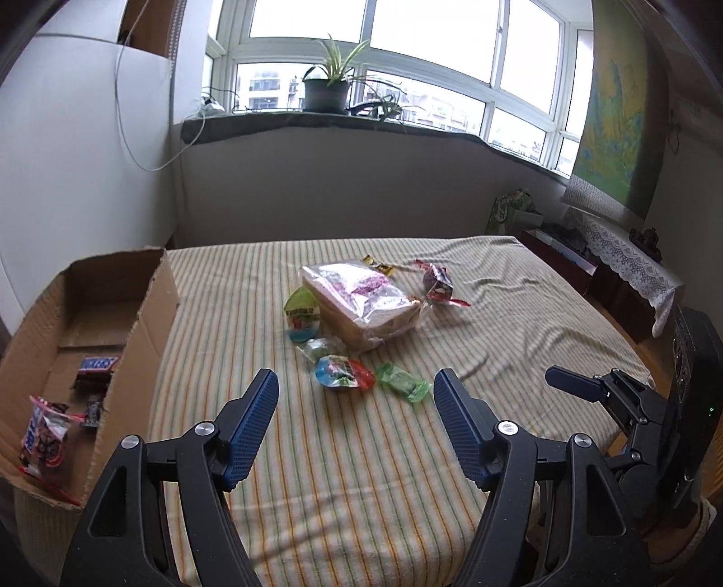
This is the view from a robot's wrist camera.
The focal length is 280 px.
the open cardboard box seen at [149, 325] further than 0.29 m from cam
no
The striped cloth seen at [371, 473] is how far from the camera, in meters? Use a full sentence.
The distance between the lens and the striped cloth seen at [371, 473] is 0.159 m.
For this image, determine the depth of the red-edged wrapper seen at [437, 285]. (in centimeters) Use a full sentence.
Relative to the camera, the red-edged wrapper seen at [437, 285] sits at a depth of 30.9 cm.
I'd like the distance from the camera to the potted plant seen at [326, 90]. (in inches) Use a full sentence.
The potted plant seen at [326, 90] sits 25.1 in from the camera.
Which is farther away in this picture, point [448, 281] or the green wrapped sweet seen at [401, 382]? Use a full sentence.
From the camera's viewpoint, the farther of point [448, 281] and the green wrapped sweet seen at [401, 382] is point [448, 281].
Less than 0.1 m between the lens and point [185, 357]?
no
